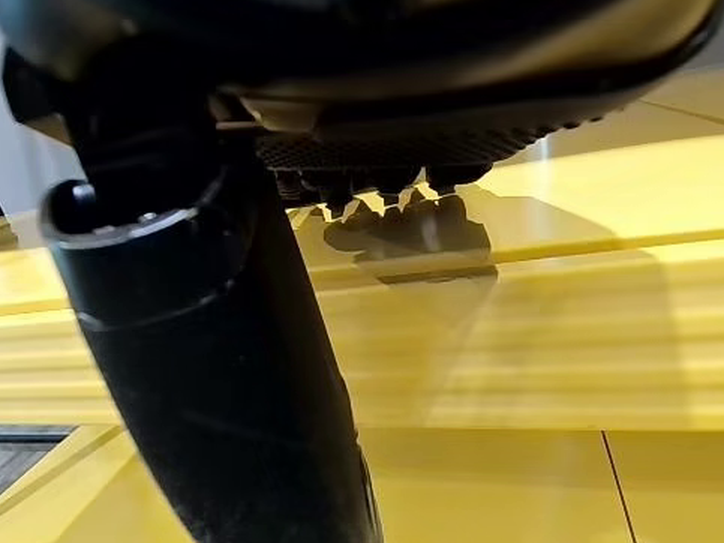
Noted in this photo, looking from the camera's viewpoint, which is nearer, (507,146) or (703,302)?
(507,146)

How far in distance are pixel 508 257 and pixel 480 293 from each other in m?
0.01

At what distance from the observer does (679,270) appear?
10.3 cm

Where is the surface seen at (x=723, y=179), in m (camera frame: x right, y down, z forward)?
(0.096, -0.024, 0.126)

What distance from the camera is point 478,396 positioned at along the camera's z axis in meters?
0.12

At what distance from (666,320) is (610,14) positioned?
0.268 feet

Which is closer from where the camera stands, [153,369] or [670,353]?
[153,369]

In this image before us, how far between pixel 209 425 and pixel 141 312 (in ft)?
0.06

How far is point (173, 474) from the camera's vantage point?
2.40 inches

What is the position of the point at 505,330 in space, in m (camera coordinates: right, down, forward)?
(0.036, 0.015, 0.113)

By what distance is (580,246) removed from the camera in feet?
0.35

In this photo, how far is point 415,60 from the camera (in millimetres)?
51

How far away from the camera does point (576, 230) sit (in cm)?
10.9

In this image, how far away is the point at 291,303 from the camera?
0.06 m

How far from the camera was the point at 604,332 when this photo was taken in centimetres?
11.0

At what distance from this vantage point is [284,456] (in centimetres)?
6.2

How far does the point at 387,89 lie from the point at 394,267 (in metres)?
0.06

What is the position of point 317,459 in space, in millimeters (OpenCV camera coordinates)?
(-7, 28, 65)

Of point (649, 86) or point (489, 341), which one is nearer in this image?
point (649, 86)

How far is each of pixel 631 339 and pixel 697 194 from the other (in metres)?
0.04

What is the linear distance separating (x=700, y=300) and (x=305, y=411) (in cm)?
9.4
